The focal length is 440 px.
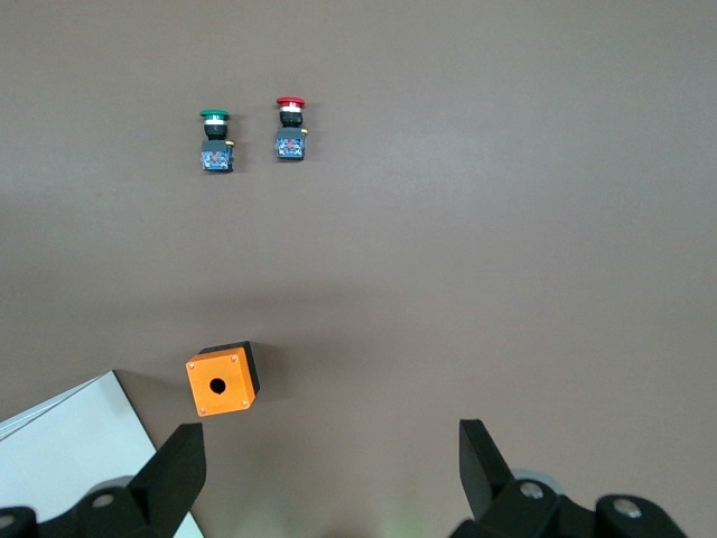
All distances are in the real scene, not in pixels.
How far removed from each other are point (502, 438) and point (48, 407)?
632 mm

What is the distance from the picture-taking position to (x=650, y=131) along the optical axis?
1.945 feet

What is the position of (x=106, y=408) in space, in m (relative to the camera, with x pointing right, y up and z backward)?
(-0.353, -0.191, -0.597)

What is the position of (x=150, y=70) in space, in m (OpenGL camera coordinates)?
(-0.288, 0.275, -0.588)

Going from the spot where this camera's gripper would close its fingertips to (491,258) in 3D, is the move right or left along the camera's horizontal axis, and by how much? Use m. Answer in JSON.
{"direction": "right", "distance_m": 0.197}

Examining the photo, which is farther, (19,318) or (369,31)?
(19,318)

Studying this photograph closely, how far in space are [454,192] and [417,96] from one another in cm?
13.9

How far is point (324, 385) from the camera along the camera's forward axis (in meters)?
0.65

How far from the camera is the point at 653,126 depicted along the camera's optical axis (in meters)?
0.59

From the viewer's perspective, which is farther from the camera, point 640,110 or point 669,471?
point 669,471

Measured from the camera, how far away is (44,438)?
0.48 m

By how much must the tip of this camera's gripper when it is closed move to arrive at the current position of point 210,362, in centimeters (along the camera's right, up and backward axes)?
(-19.2, -6.3, -41.6)

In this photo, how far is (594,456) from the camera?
2.162 feet

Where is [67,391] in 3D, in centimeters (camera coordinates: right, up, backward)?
(-43.7, -18.0, -63.9)

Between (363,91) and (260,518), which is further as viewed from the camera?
(260,518)

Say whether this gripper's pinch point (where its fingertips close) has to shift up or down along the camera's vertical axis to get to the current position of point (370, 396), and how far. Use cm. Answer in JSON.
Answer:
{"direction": "down", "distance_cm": 12.8}

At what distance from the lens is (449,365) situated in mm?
641

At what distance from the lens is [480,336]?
2.083 feet

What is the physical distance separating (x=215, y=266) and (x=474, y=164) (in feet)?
1.29

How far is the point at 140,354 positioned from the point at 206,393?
139 millimetres

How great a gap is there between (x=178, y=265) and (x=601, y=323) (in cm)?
62.0

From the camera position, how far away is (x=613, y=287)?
2.043ft

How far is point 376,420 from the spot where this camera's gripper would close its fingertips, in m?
0.52

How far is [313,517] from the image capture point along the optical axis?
678mm

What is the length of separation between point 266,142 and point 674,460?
773mm
